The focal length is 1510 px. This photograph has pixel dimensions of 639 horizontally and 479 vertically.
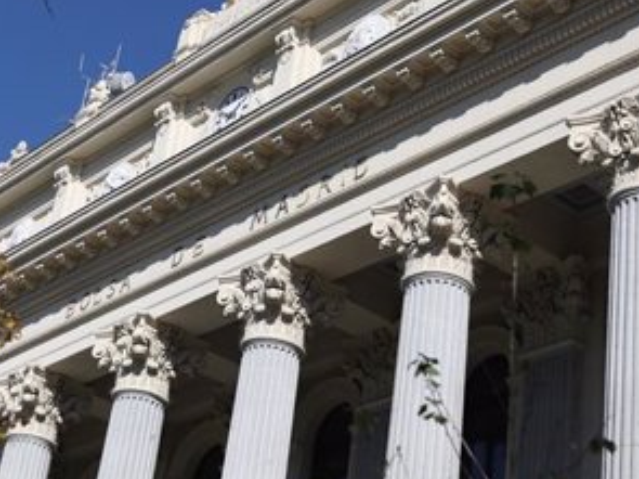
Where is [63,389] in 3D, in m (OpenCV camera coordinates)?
(-4.43, 2.59, 25.97)

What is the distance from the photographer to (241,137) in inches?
857

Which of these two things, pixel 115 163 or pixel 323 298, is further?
pixel 115 163

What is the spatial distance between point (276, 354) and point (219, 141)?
341 cm

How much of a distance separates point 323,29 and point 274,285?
4796 mm

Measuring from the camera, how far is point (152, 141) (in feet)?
88.3

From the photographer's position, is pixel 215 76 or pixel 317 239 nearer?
pixel 317 239

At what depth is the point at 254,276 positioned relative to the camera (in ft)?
69.3

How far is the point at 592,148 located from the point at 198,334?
8677 mm

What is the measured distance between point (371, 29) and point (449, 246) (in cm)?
502

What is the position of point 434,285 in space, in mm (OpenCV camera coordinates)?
(1382, 547, 18321)

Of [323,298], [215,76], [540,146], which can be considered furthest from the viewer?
[215,76]

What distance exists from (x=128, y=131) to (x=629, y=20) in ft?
40.4

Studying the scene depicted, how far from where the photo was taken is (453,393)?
1734cm

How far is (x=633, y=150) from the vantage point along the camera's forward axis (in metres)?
16.6

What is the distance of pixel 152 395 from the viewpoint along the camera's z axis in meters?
22.9

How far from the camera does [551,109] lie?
17.9 m

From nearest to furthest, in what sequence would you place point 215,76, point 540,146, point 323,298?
point 540,146
point 323,298
point 215,76

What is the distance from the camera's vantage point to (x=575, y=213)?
20.6m

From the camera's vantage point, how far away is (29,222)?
29.8 metres

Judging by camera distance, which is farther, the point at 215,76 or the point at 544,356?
the point at 215,76

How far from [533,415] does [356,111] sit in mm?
4651

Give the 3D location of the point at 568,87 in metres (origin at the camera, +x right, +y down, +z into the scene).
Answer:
(2.90, -1.77, 17.68)
